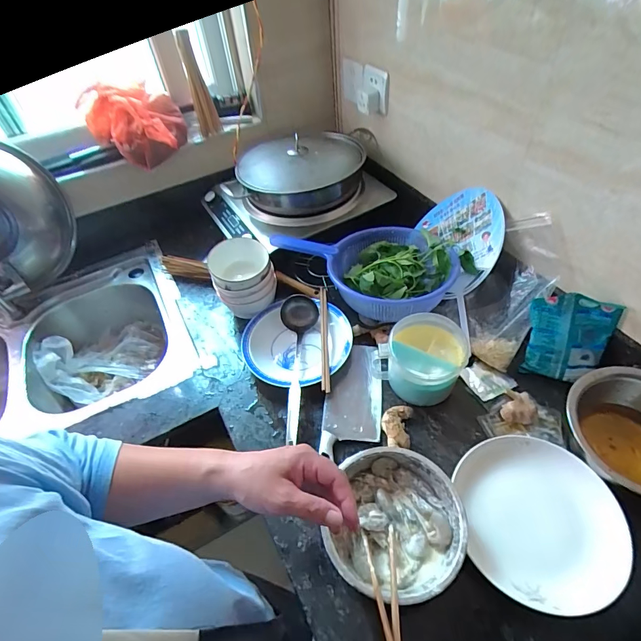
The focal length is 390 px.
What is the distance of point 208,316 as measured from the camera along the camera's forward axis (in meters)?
0.842

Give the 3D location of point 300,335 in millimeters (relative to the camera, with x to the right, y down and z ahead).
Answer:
(-39, 29, 774)

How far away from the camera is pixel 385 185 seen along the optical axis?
0.948m

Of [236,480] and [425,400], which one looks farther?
[425,400]

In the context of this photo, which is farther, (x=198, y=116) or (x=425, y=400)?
(x=198, y=116)

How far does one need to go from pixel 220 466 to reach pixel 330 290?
20.70 inches

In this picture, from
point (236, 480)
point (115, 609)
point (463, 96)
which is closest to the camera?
point (115, 609)

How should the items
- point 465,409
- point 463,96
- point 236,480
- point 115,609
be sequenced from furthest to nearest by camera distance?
point 463,96 → point 465,409 → point 236,480 → point 115,609

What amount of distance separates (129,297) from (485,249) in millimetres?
826

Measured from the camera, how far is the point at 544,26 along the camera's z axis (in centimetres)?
51.6

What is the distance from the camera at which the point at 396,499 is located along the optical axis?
1.774 feet

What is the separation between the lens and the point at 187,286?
911 mm

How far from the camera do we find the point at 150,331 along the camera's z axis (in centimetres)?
103.2

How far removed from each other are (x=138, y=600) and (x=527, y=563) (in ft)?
1.529

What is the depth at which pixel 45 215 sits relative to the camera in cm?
89.5

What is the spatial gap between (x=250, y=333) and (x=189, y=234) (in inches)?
15.61

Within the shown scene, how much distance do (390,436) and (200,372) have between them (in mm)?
365

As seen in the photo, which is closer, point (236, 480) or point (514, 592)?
point (236, 480)

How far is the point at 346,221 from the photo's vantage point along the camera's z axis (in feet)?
2.923

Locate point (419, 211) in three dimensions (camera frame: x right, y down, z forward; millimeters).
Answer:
(225, -247, 893)

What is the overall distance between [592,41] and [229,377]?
0.717m

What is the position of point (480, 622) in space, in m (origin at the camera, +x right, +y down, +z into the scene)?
(0.191, 0.361, 0.471)

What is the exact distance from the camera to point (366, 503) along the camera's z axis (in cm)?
53.7
